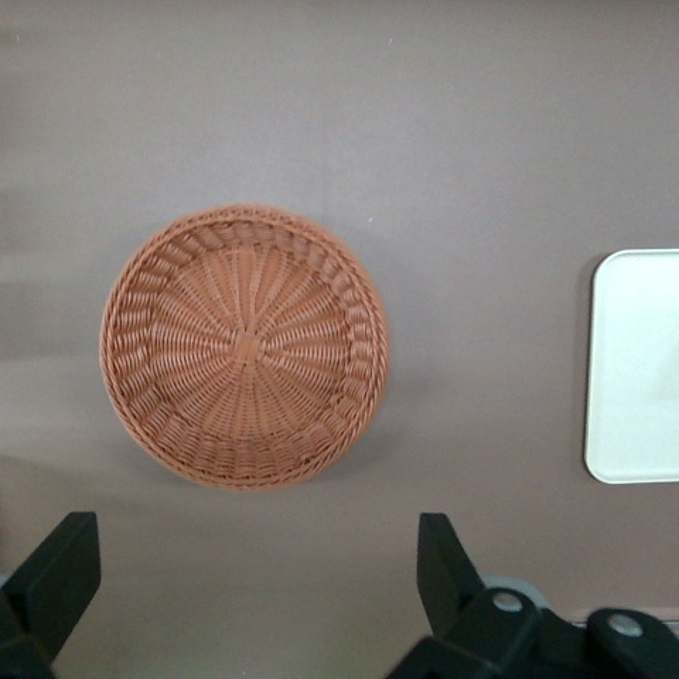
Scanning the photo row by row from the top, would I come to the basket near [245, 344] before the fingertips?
Yes.

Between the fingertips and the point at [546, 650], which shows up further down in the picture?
The point at [546, 650].

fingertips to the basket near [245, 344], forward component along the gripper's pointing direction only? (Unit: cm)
43.9 cm.

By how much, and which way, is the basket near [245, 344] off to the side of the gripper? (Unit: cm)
Left: 4.9 cm.

